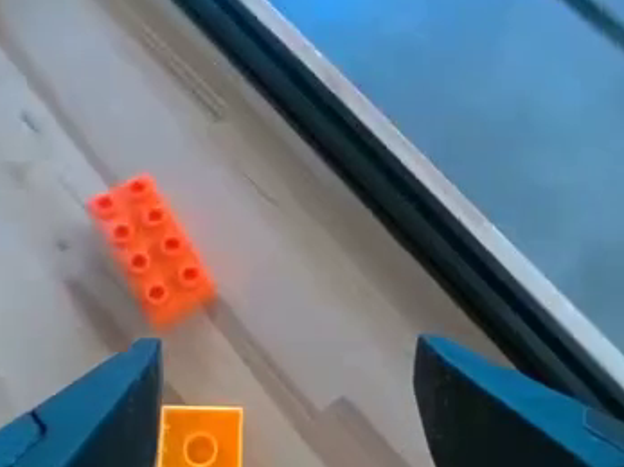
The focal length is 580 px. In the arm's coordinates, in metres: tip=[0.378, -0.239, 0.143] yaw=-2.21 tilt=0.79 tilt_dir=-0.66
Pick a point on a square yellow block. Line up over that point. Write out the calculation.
Square yellow block: pixel (202, 430)
Spot straight below the gripper: (256, 450)
Offset right in the picture ≈ -0.022 m
Offset up in the picture ≈ 0.005 m
Picture right, in the arm's axes = (cos(yaw), sin(yaw)) = (cos(-2.21), sin(-2.21)) = (-0.597, -0.803)
Picture up, in the arm's axes = (-sin(yaw), cos(yaw)) = (0.803, -0.597)
Move = offset right × picture right + offset up × picture up = -0.022 × (-0.597, -0.803) + 0.005 × (0.803, -0.597) = (0.017, 0.015) m
Goal = tip + move = (0.378, -0.239) + (0.017, 0.015) = (0.395, -0.224) m
Distance to move = √(0.017² + 0.015²) = 0.023 m
Lined up before moving (within 0.02 m)? 0.023 ≥ 0.02, so no
